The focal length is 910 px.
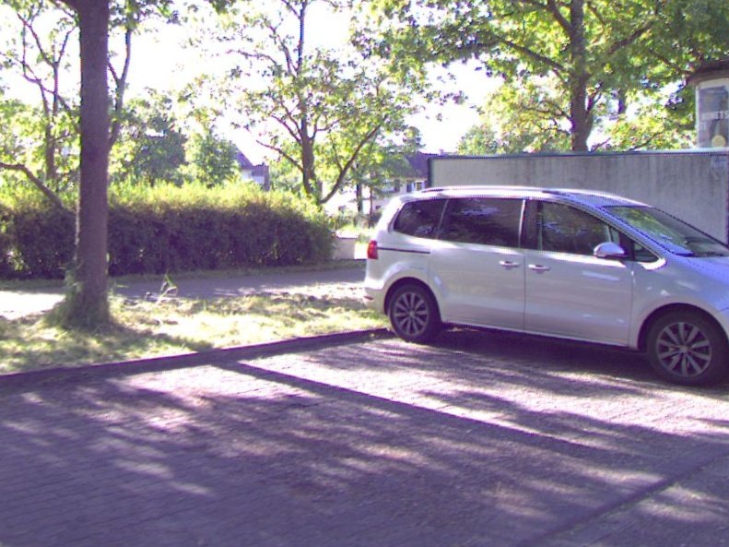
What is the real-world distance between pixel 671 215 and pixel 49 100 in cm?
5418

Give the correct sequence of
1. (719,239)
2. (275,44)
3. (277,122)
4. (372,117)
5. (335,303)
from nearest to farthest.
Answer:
1. (719,239)
2. (335,303)
3. (372,117)
4. (275,44)
5. (277,122)

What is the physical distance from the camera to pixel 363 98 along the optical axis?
24672 mm

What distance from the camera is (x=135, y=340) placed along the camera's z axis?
29.9 feet

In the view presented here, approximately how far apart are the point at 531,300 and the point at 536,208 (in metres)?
0.91

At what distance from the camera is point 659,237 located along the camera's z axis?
9845 mm

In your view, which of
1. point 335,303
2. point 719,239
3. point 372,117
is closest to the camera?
point 719,239

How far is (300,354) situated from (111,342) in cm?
192

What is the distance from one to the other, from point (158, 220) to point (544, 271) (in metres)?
12.3

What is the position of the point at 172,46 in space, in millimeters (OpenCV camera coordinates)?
(-4885, -5616, 22838)

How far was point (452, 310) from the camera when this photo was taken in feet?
34.1

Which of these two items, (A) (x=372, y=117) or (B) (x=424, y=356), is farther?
(A) (x=372, y=117)

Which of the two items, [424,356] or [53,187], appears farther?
[53,187]

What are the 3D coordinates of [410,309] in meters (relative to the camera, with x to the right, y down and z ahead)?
(0.48, 0.39, 10.79)

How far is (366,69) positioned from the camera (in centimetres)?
2303

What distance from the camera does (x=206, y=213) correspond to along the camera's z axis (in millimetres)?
21130

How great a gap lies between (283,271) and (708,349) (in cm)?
1350

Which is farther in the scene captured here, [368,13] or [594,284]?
[368,13]

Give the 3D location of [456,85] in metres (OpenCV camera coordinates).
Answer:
(2.35, -4.78, 24.80)

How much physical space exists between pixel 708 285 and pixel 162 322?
5.55 meters

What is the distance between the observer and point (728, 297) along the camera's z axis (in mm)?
8713

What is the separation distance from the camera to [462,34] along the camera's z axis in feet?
67.0

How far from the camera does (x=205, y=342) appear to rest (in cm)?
917
